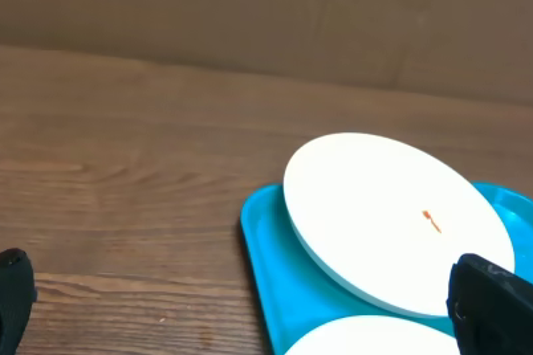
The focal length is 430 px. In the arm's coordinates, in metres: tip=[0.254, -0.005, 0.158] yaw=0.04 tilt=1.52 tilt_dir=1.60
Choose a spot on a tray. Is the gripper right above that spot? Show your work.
Tray: pixel (273, 266)
Going straight down, the gripper lands: below the picture
Error right in the picture ~ 0.052 m
Error up in the picture ~ 0.155 m
Picture right, in the arm's axes = (cos(yaw), sin(yaw)) = (cos(0.04), sin(0.04)) = (0.999, 0.040)
Picture up, in the arm's axes = (-sin(yaw), cos(yaw)) = (-0.040, 0.999)
Move = error right * picture right + error up * picture up = 0.052 * (0.999, 0.040) + 0.155 * (-0.040, 0.999) = (0.046, 0.157) m
New position = tip + move = (0.254, -0.005) + (0.046, 0.157) = (0.300, 0.152) m
Length of the move = sqrt(0.046**2 + 0.157**2) = 0.164 m
Lined up (within 0.02 m)? 0.164 >= 0.02, so no
